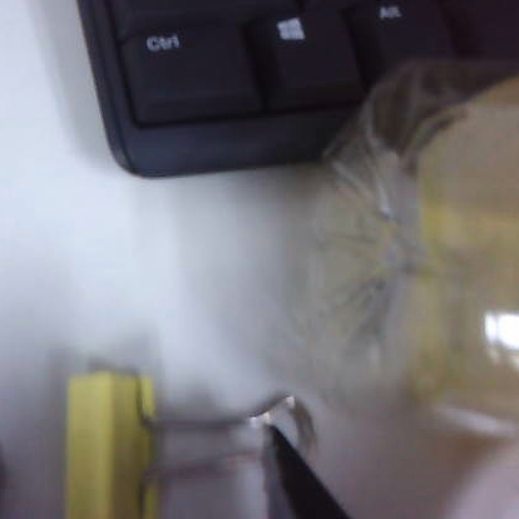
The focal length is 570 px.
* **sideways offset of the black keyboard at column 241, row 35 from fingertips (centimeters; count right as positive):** +2.0
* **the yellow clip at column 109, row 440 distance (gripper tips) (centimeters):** 0.6
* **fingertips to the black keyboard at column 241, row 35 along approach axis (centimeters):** 6.2
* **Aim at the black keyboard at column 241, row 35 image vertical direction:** up
